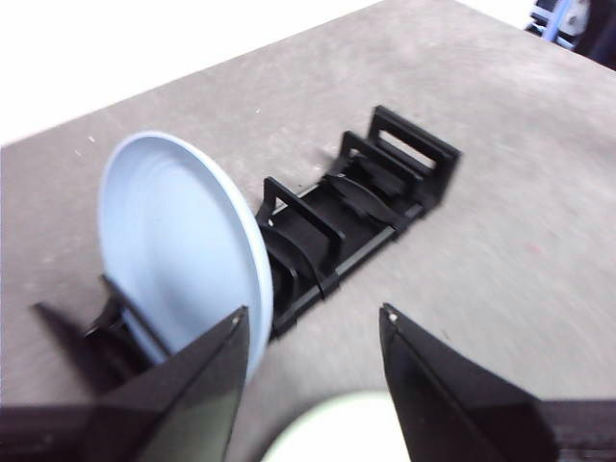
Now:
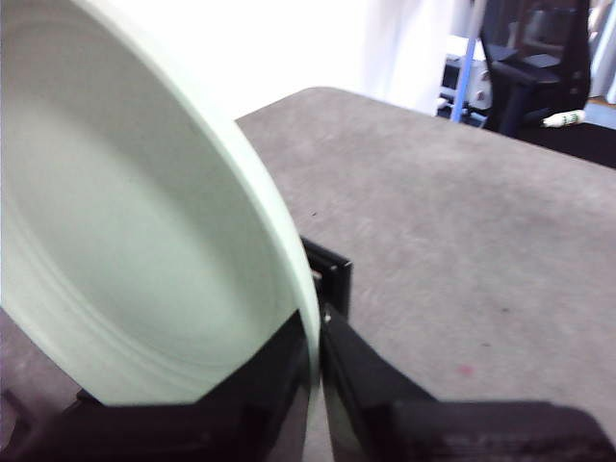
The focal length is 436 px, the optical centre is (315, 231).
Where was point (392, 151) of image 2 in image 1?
[490, 65]
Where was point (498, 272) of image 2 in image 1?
[573, 183]
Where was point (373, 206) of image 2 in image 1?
[469, 114]
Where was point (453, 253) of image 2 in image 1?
[537, 163]
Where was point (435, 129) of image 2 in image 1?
[534, 48]
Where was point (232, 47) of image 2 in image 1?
out of view
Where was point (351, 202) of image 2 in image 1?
[450, 108]
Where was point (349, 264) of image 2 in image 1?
[460, 154]
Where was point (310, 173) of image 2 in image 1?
[413, 77]
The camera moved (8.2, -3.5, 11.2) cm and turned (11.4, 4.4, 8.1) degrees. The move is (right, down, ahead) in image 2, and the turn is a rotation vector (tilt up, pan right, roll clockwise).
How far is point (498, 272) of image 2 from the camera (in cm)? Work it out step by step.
Same point in image 1: (573, 183)
Lens distortion: small
Corrected for the turn = (573, 183) rotated by (-11.4, -4.4, -8.1) degrees = (525, 238)
Shift in y = 238 - 272 = -34 px
Pixels from centre = 238 - 231 = 7 px
Depth = (focal length · move down - pixels from centre · move ahead) / shift = (436 · (-3.5) - 7 · 11.2) / (-34) = (-1526 - 78.4) / (-34) = -1604.4 / (-34) = 47.2 cm
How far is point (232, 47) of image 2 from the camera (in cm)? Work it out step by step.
Same point in image 1: out of view, so can't triangulate
Depth ≈ 71.9 cm
